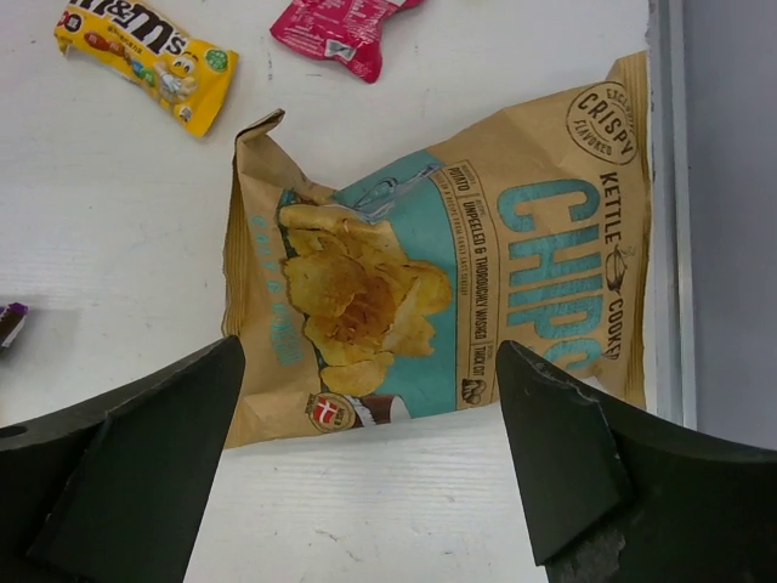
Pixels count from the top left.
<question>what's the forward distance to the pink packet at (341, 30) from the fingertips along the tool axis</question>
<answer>About 26.5 cm</answer>
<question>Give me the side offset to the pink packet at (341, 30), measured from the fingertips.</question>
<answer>Left by 2.8 cm</answer>
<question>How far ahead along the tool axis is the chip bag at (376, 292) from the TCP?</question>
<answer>About 7.0 cm</answer>
